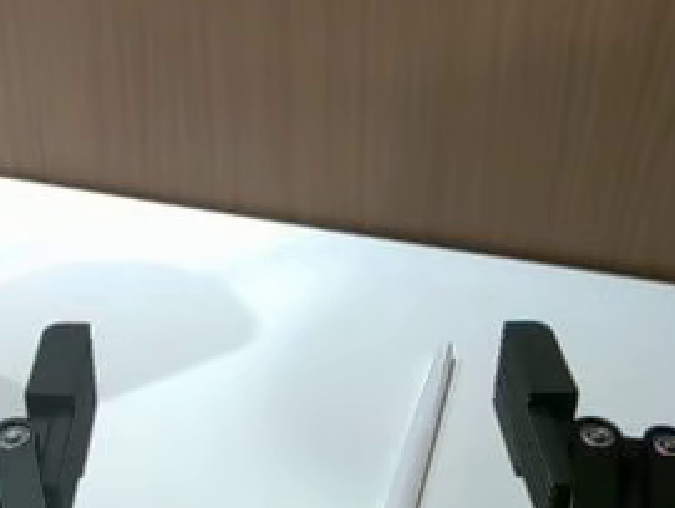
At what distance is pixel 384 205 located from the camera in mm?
463

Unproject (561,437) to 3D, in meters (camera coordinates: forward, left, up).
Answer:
(0.161, -0.034, -0.028)

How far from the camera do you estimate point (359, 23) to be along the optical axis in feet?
1.37

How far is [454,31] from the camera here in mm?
409

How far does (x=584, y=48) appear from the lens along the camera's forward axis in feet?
1.32

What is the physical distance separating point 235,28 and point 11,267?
0.486 ft

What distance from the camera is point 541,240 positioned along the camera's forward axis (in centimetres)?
45.3

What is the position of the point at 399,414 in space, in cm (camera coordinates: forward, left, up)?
(36.7, -2.2, -5.7)

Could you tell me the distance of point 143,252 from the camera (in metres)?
0.45

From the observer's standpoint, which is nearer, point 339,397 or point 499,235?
point 339,397

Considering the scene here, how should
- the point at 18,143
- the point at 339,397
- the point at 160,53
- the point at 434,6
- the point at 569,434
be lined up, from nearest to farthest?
the point at 569,434
the point at 339,397
the point at 434,6
the point at 160,53
the point at 18,143

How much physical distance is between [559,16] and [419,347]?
0.14m

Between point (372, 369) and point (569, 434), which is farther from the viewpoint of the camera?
point (372, 369)

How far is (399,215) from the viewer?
1.523 ft

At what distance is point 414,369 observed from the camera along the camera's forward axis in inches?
15.29

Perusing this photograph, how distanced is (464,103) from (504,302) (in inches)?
3.39

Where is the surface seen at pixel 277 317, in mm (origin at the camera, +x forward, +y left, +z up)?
(412, 25, -26)

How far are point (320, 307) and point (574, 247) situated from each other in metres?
0.12

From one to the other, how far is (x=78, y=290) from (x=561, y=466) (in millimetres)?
301

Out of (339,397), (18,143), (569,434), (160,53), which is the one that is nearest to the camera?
(569,434)

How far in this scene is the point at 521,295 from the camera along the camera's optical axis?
16.99 inches

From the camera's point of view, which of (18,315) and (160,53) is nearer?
(18,315)

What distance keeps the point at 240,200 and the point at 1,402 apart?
16.6 cm
